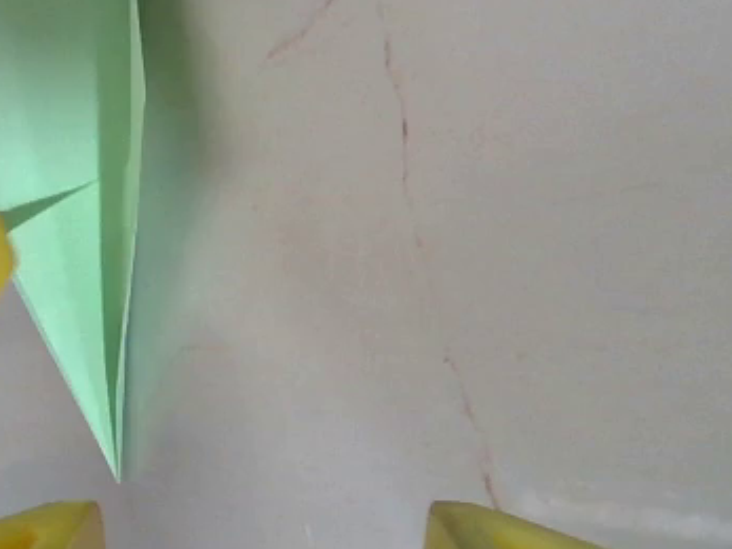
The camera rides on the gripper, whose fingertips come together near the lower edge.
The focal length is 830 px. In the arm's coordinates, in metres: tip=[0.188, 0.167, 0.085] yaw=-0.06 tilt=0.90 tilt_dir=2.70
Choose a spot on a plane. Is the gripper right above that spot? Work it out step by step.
Plane: pixel (36, 55)
Where the gripper would land: (601, 393)
Gap right in the image ≈ -0.152 m
Gap up in the image ≈ 0.062 m
Image right, in the arm's axes = (cos(yaw), sin(yaw)) = (cos(-0.06), sin(-0.06)) = (0.998, -0.060)
Image up, in the arm's axes = (-sin(yaw), cos(yaw)) = (0.060, 0.998)
Move = gap right · image right + gap up · image up = -0.152 · (0.998, -0.060) + 0.062 · (0.060, 0.998) = (-0.148, 0.071) m
New position = tip + move = (0.188, 0.167) + (-0.148, 0.071) = (0.040, 0.238) m
Length of the move = √((-0.148)² + 0.071²) = 0.164 m
Lined up (within 0.02 m)? 0.164 ≥ 0.02, so no
